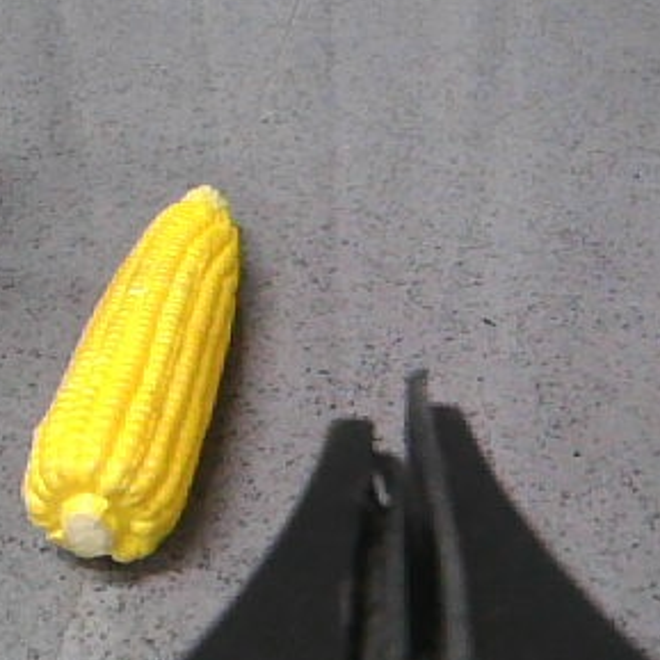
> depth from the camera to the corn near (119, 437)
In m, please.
0.335 m
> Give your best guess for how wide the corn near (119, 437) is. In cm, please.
4.8 cm
